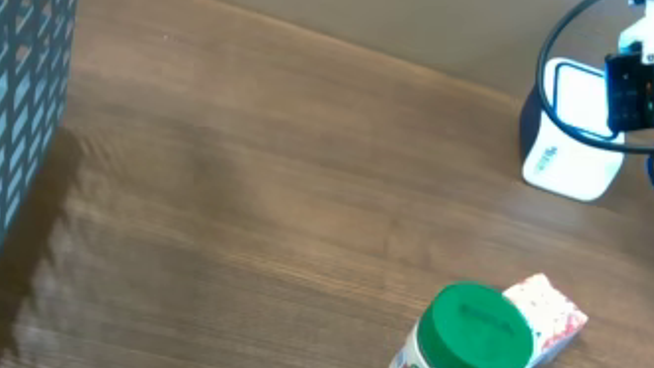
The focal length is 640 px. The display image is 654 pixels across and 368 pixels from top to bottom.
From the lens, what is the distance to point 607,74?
53.0 centimetres

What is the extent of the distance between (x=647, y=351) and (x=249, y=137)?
384 mm

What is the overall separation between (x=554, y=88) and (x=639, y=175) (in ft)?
0.55

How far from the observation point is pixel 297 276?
1.570ft

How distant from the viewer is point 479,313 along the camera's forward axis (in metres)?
0.38

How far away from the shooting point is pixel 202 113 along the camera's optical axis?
23.25 inches

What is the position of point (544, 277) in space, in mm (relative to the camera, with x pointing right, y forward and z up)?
(173, 507, -75)

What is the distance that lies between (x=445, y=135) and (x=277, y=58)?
0.20 meters

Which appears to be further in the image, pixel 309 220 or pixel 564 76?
pixel 564 76

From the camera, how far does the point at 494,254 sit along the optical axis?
55.7 cm

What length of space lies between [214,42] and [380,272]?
32.6cm

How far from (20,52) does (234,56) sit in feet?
1.21

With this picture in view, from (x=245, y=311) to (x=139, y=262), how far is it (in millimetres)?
84

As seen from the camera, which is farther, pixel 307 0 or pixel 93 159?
pixel 307 0

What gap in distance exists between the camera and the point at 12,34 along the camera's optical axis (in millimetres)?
296

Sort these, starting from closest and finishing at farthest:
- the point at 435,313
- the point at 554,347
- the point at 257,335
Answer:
the point at 435,313 → the point at 257,335 → the point at 554,347

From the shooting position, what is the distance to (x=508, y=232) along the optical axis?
585 mm

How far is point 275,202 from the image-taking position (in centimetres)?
53.2

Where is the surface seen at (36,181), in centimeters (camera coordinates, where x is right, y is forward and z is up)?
(-21.9, 48.1, 0.2)

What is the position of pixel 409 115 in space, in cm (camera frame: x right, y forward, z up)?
(8.7, 68.4, 7.1)

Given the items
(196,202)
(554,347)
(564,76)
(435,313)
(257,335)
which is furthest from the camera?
(564,76)

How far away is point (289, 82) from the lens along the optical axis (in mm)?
667

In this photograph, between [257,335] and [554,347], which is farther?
[554,347]
